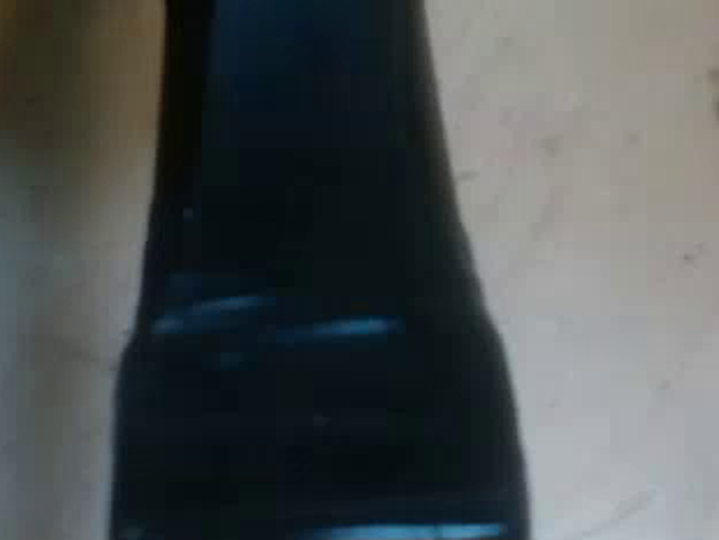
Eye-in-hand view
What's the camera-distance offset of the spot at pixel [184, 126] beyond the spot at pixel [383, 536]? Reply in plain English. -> It's 0.022 meters farther away.
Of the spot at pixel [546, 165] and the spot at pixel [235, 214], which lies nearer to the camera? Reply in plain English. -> Closer: the spot at pixel [235, 214]
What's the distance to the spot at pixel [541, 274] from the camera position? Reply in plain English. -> The depth is 0.277 meters.
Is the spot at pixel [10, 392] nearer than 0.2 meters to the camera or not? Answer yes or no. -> No.
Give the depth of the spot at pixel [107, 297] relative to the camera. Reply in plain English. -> The spot at pixel [107, 297] sits about 0.263 meters away.
